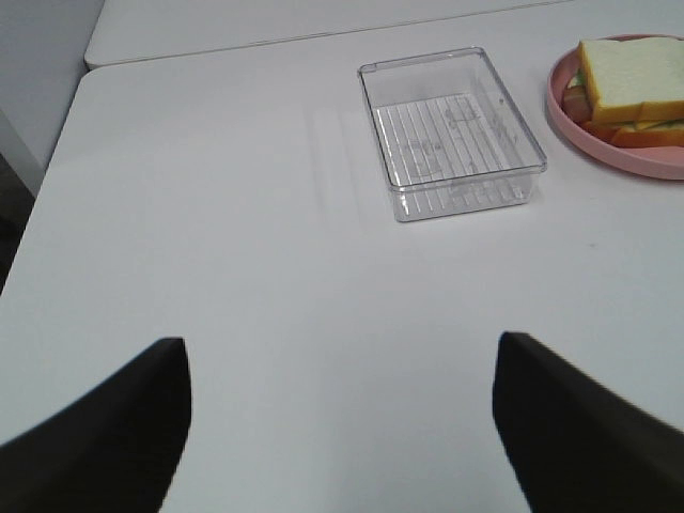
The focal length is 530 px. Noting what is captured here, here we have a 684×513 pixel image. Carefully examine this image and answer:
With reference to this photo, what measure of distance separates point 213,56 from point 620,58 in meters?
0.47

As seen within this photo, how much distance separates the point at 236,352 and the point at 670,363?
1.018ft

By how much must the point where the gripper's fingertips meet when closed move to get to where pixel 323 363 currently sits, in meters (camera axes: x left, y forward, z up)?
(0.012, 0.269, -0.065)

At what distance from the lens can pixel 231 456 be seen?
0.35 meters

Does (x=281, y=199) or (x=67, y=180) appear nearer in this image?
(x=281, y=199)

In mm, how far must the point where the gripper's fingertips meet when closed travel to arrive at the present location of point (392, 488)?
248

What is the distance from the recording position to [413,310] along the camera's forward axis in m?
0.41

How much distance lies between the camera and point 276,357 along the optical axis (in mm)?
397

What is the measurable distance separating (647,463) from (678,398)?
0.35m

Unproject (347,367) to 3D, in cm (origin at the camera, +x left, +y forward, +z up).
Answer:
(-0.6, 38.7, -9.8)

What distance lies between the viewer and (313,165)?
0.53 meters

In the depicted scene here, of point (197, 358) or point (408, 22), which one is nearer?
point (197, 358)

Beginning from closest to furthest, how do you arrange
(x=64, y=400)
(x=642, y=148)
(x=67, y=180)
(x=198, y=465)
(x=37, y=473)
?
(x=37, y=473), (x=198, y=465), (x=64, y=400), (x=642, y=148), (x=67, y=180)

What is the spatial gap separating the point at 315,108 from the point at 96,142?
9.59 inches

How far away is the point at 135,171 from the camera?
0.55 metres

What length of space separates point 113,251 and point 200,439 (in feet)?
0.67

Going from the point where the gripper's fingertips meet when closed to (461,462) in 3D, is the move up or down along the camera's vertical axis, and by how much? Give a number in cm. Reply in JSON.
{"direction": "down", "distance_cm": 11.4}

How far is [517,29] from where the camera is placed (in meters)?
0.66

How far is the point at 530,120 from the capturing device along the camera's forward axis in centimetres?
55.0

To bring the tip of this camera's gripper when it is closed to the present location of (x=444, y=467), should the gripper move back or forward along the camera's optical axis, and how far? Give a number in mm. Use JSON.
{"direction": "forward", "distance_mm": 217}

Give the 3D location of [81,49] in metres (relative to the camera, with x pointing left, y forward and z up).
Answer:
(0.341, 0.704, 0.243)

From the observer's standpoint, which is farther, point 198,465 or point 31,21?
point 31,21

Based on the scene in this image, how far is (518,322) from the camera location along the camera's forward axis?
400mm

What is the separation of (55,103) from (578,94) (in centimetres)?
56.9

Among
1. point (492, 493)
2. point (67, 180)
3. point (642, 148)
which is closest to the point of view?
point (492, 493)

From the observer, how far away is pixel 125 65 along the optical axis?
2.242ft

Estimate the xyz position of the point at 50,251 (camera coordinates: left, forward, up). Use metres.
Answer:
(0.264, 0.485, -0.017)
